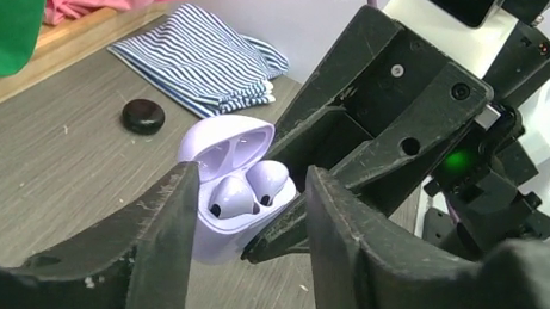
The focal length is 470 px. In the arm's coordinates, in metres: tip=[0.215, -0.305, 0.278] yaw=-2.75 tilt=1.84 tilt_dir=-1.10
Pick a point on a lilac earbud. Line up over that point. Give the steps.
Lilac earbud: at (269, 174)
Spot straight below the gripper: (241, 195)
Error right in the image: about 0.010 m
Error up in the image: about 0.014 m
Image right, in the arm's axes = (cos(yaw), sin(yaw)) = (cos(-2.75), sin(-2.75)) = (-0.924, -0.382)
Image up, in the arm's axes = (-sin(yaw), cos(yaw)) = (0.382, -0.924)
Move = error right * image right + error up * image up = 0.010 * (-0.924, -0.382) + 0.014 * (0.382, -0.924) = (-0.004, -0.017) m
Target = tip + move = (0.215, -0.305) + (-0.004, -0.017) = (0.211, -0.322) m
Distance to move = sqrt((-0.004)^2 + (-0.017)^2) = 0.017 m
Lined up to begin with (within 0.02 m)? 0.017 < 0.02, so yes
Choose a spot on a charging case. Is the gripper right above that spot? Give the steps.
Charging case: at (226, 144)
Spot straight below the gripper: (241, 195)
Error right in the image: about -0.009 m
Error up in the image: about 0.013 m
Image right, in the arm's axes = (cos(yaw), sin(yaw)) = (cos(-2.75), sin(-2.75)) = (-0.924, -0.382)
Image up, in the arm's axes = (-sin(yaw), cos(yaw)) = (0.382, -0.924)
Move = error right * image right + error up * image up = -0.009 * (-0.924, -0.382) + 0.013 * (0.382, -0.924) = (0.013, -0.009) m
Target = tip + move = (0.215, -0.305) + (0.013, -0.009) = (0.228, -0.314) m
Distance to move = sqrt(0.013^2 + (-0.009)^2) = 0.016 m
Lined up (within 0.02 m)? 0.016 < 0.02, so yes
